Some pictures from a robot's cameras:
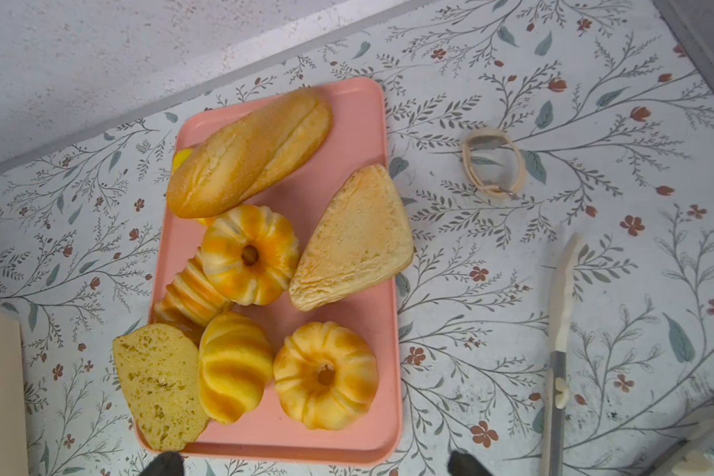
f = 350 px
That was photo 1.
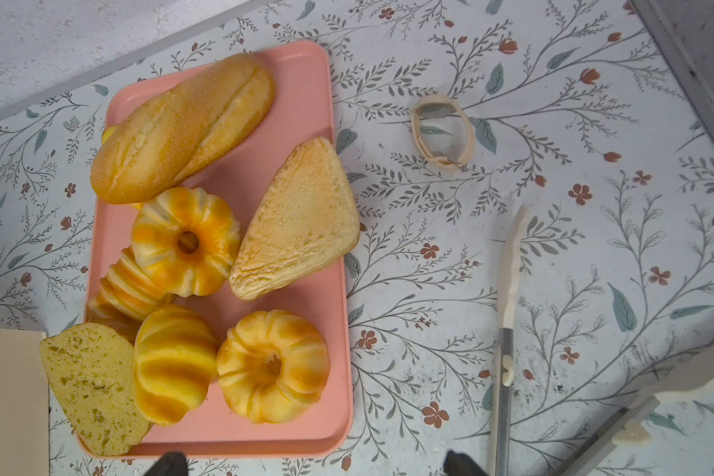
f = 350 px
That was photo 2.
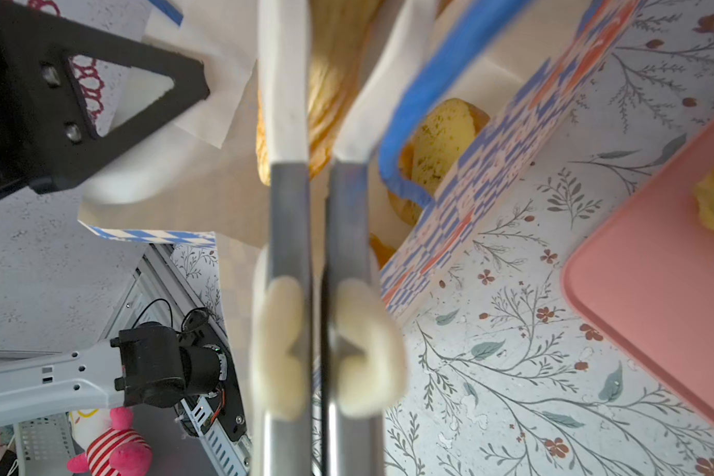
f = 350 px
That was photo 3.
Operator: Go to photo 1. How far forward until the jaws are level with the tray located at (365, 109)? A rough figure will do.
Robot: 370 mm.
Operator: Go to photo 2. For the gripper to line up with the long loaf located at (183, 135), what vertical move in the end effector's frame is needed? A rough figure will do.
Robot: Up 53 mm.
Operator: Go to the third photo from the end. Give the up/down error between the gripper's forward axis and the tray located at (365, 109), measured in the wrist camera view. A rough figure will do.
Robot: Up 68 mm.
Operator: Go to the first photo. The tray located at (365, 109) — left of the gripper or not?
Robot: No.
